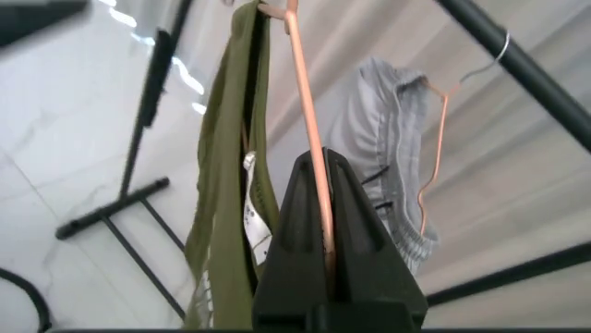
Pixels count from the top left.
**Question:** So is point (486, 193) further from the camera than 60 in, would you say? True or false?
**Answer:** false

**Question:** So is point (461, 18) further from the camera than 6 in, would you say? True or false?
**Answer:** true

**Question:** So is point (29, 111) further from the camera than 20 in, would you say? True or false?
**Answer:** true

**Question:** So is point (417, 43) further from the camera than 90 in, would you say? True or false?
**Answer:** false

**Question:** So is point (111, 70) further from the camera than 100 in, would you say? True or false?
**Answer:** false

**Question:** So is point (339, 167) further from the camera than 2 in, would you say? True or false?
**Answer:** true

